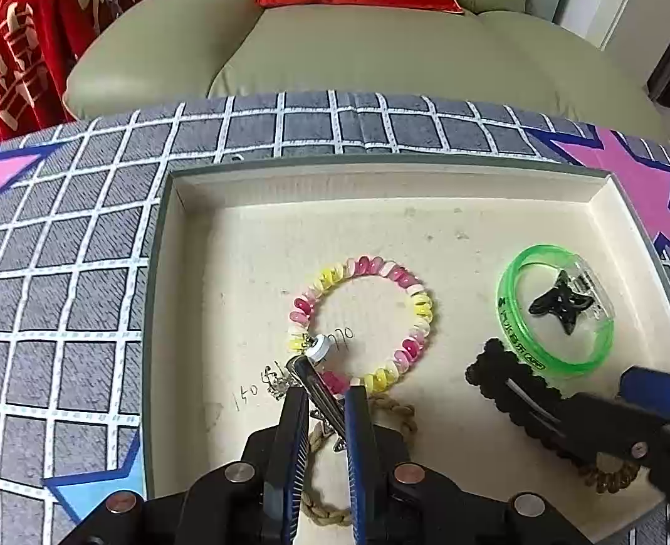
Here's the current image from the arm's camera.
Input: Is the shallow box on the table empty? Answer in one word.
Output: No
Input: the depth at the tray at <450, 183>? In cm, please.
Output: Around 21.9 cm
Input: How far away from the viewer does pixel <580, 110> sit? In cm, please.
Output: Around 45.5 cm
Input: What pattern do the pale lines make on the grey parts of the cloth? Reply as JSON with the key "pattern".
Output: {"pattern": "grid"}
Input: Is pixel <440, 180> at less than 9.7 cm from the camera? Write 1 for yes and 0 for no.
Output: 0
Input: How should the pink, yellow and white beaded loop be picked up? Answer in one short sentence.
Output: Grip it gently by a few beads and lift slowly so it doesn't snag or break.
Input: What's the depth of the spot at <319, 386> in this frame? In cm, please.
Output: Around 14.8 cm
